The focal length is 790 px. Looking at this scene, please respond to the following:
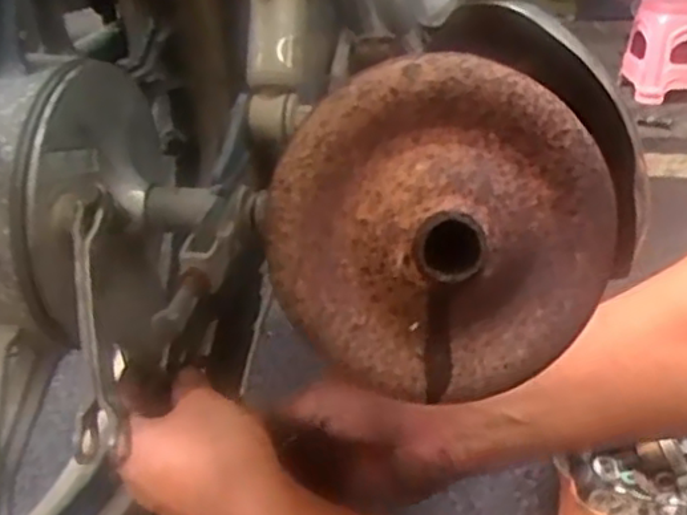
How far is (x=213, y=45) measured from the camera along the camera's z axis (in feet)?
1.92

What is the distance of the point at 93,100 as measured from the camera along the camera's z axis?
1.250 feet

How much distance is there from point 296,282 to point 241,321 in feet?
1.40

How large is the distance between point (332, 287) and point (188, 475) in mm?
178

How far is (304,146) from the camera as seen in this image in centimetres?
22.3

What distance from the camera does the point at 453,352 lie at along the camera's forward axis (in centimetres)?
23.7

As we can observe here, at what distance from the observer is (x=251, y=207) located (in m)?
0.40

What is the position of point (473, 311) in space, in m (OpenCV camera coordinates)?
(0.039, 0.016, 0.234)

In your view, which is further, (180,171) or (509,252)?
(180,171)

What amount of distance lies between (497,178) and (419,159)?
2.3 centimetres

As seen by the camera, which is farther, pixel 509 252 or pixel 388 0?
pixel 388 0

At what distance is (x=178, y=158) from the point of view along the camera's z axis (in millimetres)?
586

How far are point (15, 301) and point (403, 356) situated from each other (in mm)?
210

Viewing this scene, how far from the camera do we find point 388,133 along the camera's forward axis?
0.23 m

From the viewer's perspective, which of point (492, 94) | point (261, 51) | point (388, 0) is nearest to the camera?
point (492, 94)

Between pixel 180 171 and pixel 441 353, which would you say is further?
pixel 180 171

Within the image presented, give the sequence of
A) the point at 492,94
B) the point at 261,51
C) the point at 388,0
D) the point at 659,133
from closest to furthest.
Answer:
the point at 492,94 < the point at 261,51 < the point at 388,0 < the point at 659,133

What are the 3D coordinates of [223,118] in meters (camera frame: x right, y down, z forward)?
(-0.092, -0.107, 0.603)

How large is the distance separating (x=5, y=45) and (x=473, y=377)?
0.27 meters

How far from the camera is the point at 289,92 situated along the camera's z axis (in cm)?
40.6

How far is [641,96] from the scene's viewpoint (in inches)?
74.96

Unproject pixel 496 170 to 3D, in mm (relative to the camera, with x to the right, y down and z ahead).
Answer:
(44, -25, 226)

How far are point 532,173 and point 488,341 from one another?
0.170ft
